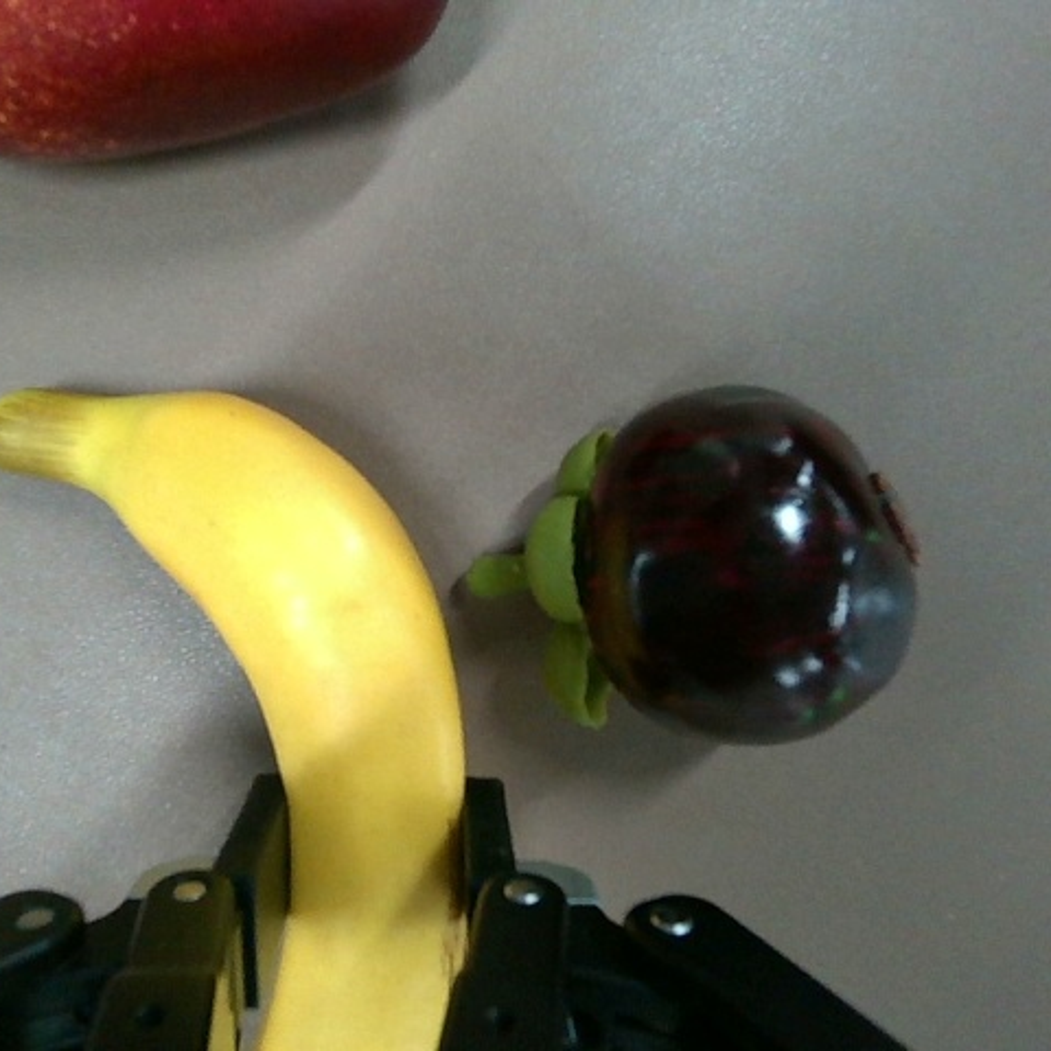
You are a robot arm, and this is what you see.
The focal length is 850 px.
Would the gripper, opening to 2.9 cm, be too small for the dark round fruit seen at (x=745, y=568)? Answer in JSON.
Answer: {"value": true}
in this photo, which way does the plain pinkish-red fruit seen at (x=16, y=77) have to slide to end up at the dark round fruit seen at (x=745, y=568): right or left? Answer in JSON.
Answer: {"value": "right"}
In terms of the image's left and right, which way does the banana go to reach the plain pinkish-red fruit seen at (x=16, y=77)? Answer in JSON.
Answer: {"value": "left"}
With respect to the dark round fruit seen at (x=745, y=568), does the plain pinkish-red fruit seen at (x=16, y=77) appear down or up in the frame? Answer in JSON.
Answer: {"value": "up"}
